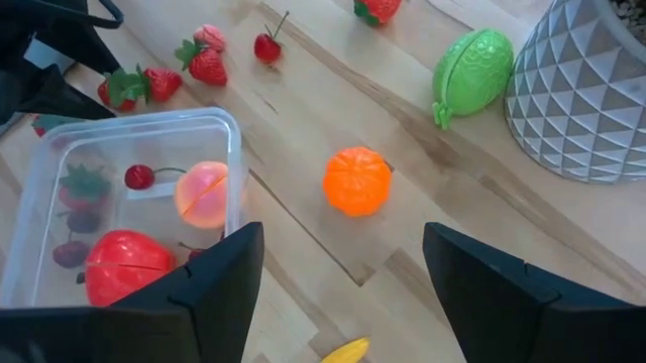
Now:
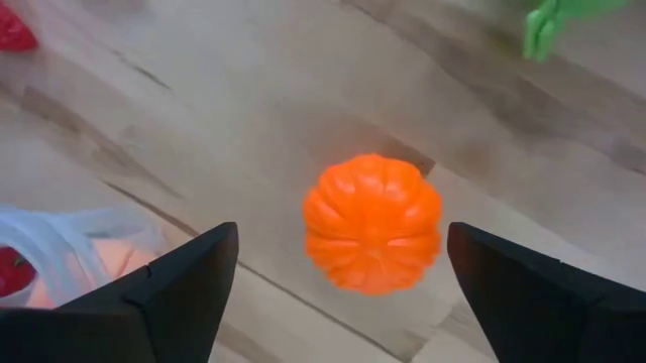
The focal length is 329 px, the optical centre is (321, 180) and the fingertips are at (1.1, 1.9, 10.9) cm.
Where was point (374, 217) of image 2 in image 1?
[357, 163]
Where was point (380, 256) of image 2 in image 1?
[356, 179]
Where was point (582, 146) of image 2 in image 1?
[467, 175]
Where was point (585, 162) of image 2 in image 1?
[468, 183]
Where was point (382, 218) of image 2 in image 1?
[360, 164]
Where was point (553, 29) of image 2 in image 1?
[445, 113]
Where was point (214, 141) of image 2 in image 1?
[290, 139]
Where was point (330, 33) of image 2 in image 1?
[356, 104]
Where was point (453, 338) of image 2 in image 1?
[390, 273]
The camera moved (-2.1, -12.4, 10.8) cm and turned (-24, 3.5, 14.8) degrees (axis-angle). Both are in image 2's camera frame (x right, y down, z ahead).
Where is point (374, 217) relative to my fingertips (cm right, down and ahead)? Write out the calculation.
Match in image 1: (357, 163)
Lens distortion: small
Corrected for the turn = (357, 163) rotated by (24, -3.5, -14.8) degrees = (314, 7)
Disparity in y = 7 - 217 = -210 px
Pixels from centre = 7 - 180 = -173 px
Depth = (focal length * move down - pixels from centre * move ahead) / disparity = (329 * (-12.4) - (-173) * 10.8) / (-210) = (-4079.6 - (-1868.4)) / (-210) = -2211.2 / (-210) = 10.5 cm
Right of the camera = (x - centre x) * depth / focal length = (374 - 321) * 10.5 / 329 = 1.7 cm
Down from the camera = (y - centre y) * depth / focal length = (217 - 180) * 10.5 / 329 = 1.2 cm
From the fingertips = (right, down, depth) - fingertips = (1.7, 1.2, 10.5) - (1.1, 1.9, 10.9) = (0.6, -0.7, -0.4) cm
If I closed now, would that point be between the fingertips? yes
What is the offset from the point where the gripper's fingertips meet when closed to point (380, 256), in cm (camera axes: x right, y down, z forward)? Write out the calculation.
Match in image 1: (356, 179)
Lens distortion: small
Corrected for the turn = (356, 179) rotated by (24, -3.5, -14.8) degrees = (318, 27)
Disparity in y = 27 - 256 = -229 px
Pixels from centre = 27 - 180 = -153 px
Depth = (focal length * move down - pixels from centre * move ahead) / disparity = (329 * (-12.4) - (-153) * 10.8) / (-229) = (-4079.6 - (-1652.4)) / (-229) = -2427.2 / (-229) = 10.6 cm
Right of the camera = (x - centre x) * depth / focal length = (380 - 321) * 10.6 / 329 = 1.9 cm
Down from the camera = (y - centre y) * depth / focal length = (256 - 180) * 10.6 / 329 = 2.4 cm
From the fingertips = (right, down, depth) - fingertips = (1.9, 2.4, 10.6) - (1.1, 1.9, 10.9) = (0.8, 0.5, -0.3) cm
If I closed now, would that point be between the fingertips? yes
